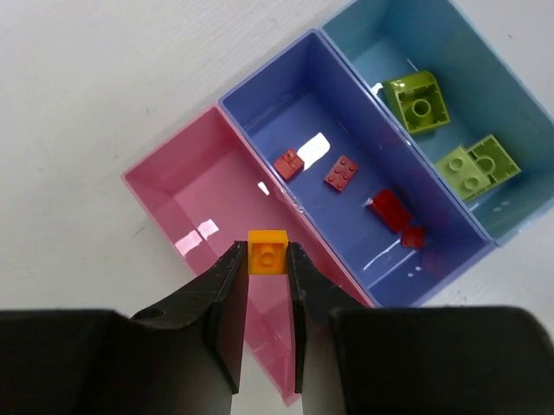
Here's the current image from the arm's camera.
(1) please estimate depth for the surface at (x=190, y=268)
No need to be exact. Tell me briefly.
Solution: The surface at (x=190, y=268) is at a depth of 20 cm.
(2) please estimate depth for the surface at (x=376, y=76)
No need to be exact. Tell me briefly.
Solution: The surface at (x=376, y=76) is at a depth of 27 cm.
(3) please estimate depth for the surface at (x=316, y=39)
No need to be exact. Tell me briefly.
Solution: The surface at (x=316, y=39) is at a depth of 20 cm.
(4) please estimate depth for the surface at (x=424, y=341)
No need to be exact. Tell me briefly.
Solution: The surface at (x=424, y=341) is at a depth of 3 cm.
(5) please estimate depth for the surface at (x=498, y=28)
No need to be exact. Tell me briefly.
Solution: The surface at (x=498, y=28) is at a depth of 27 cm.
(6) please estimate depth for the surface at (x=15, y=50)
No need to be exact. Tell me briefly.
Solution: The surface at (x=15, y=50) is at a depth of 29 cm.
